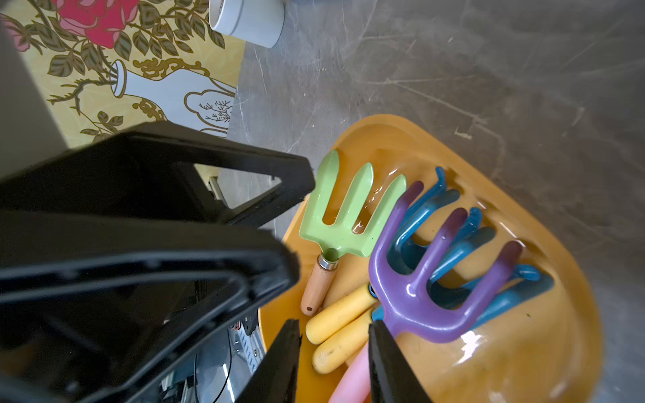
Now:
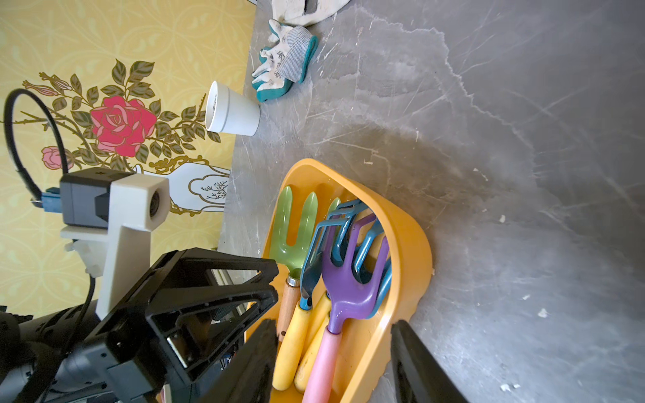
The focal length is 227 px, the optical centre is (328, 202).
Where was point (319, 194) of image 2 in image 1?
[377, 166]
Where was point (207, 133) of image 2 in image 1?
[208, 32]
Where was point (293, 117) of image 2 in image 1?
[339, 32]
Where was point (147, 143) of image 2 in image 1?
[129, 32]
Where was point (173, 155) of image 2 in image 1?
[164, 56]
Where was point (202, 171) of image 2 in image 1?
[201, 83]
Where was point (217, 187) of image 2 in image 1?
[218, 107]
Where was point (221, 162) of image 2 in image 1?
[224, 76]
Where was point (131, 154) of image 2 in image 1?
[109, 45]
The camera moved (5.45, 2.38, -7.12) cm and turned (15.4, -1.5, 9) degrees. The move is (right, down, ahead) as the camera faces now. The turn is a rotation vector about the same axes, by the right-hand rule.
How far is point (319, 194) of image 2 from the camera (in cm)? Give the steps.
Match in image 1: (377, 166)
Lens distortion: small
Without the rotation = (377, 166) rotated by (-15.4, 1.5, -9) degrees = (381, 219)
Disparity in x = 381 - 319 = 62 px
Pixels from centre = 381 - 328 = 53 px
Depth = (focal length × move right - pixels from centre × move ahead) / disparity = (227 × 5.45 - 53 × (-7.12)) / 62 = (1237.15 - (-377.36)) / 62 = 1614.51 / 62 = 26.0 cm
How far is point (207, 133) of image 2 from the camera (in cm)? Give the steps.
Match in image 1: (208, 32)
Lens distortion: small, but non-square pixels can throw off triangulation
Depth by eye ≈ 61.7 cm
